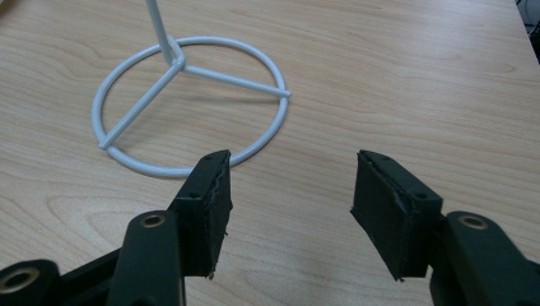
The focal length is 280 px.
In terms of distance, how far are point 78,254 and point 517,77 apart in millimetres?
325

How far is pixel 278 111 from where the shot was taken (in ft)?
0.622

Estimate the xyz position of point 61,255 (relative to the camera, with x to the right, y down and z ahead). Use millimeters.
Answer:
(-103, 51, 136)

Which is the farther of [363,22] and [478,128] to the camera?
[363,22]

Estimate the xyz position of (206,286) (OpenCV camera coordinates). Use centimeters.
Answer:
(-2.9, 6.3, 12.9)

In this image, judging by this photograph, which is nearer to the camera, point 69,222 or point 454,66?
point 69,222

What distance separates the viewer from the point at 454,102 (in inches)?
7.97

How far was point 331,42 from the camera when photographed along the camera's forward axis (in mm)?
242

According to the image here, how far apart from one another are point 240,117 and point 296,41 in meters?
0.100

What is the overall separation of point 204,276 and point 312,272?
0.075m

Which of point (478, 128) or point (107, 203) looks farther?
point (478, 128)

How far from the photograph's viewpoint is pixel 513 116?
196mm

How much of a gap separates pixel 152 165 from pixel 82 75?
11.1cm

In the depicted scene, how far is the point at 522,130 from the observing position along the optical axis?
189 millimetres

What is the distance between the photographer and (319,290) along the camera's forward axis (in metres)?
0.129

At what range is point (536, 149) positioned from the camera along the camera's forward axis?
179mm

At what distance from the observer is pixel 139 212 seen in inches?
5.89

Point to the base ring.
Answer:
[191,101]
